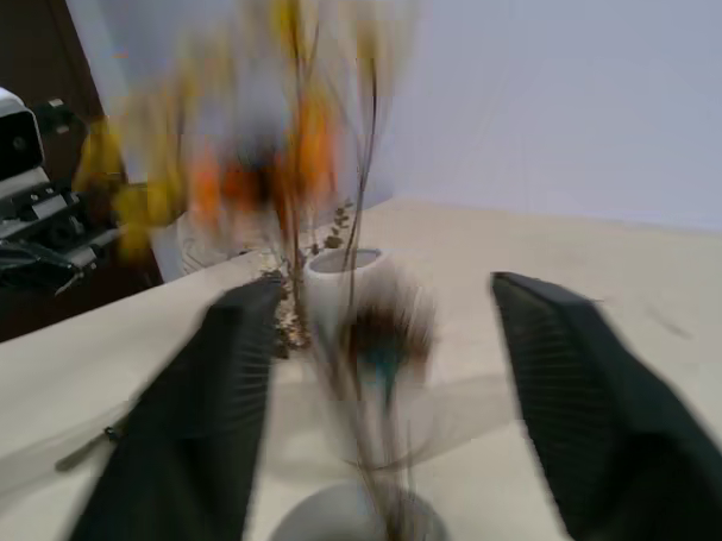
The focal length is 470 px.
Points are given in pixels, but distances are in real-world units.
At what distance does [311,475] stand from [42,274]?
202 millimetres

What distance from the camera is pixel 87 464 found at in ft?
1.193

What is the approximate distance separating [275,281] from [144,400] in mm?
41

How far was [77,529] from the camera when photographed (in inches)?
2.11

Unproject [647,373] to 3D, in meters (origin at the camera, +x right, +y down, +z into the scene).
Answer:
(0.041, 0.015, 0.068)

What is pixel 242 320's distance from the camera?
7.8 centimetres

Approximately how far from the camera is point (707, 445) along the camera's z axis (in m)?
0.064

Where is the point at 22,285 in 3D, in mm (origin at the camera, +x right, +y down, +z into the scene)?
(-185, 9, 250)

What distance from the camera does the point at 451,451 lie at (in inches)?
11.97

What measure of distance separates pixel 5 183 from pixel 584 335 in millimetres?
312

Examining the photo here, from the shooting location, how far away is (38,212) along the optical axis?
26.6cm

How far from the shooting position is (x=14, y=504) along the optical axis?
1.113 feet

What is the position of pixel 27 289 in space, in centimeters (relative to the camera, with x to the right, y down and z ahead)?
(-18.3, 1.1, 25.2)

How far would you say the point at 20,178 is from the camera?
0.884 feet

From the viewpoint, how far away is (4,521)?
0.328 metres
